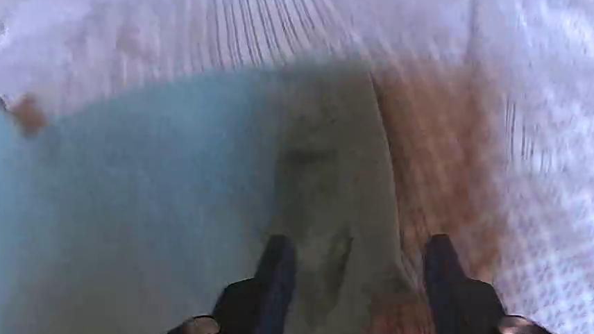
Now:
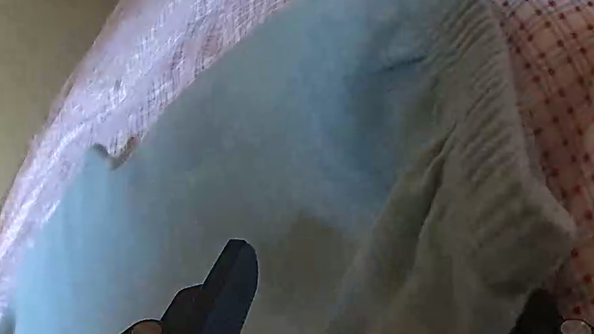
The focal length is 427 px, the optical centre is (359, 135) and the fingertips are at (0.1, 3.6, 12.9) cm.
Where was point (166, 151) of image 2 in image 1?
[91, 143]
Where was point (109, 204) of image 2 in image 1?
[12, 165]
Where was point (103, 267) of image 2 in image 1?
out of view
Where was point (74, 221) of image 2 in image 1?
out of view
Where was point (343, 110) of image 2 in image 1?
[271, 171]
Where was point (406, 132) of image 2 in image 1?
[316, 204]
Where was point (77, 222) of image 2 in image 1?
out of view
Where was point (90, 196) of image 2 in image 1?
out of view
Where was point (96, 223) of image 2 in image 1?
out of view
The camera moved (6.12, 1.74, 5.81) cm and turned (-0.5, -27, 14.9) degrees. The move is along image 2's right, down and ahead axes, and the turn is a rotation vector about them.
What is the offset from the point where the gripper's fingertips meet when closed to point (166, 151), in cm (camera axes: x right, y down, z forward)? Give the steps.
Match in image 1: (91, 143)
Lens distortion: too large to triangulate
Depth by eye ≈ 19.5 cm
Right of the camera ≈ -9.5 cm
Down from the camera ≈ 0.8 cm
From the fingertips = (right, down, depth) - fingertips = (-9.5, 0.8, 19.5) - (0.1, 3.6, 12.9) = (-9.6, -2.8, 6.6) cm
Would closing now pinch that exact spot? no
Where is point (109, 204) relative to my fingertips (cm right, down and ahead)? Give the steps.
Match in image 1: (12, 165)
Lens distortion: too large to triangulate
Depth by eye ≈ 21.9 cm
Right of the camera ≈ -14.8 cm
Down from the camera ≈ 4.1 cm
From the fingertips = (right, down, depth) - fingertips = (-14.8, 4.1, 21.9) - (0.1, 3.6, 12.9) = (-14.9, 0.5, 9.0) cm
Would closing now pinch that exact spot? no
